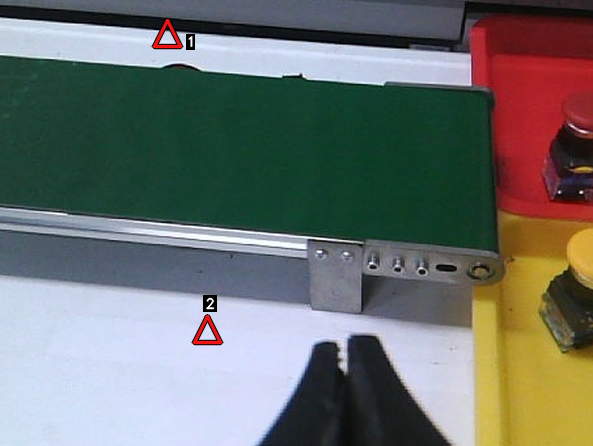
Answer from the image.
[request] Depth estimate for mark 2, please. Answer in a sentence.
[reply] Mark 2 appears at a camera distance of 16.4 inches.
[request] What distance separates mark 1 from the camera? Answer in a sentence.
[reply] Seen from the camera, mark 1 lies at a depth of 25.5 inches.
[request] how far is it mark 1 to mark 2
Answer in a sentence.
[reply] Mark 1 and mark 2 sit about 13.8 inches from each other.
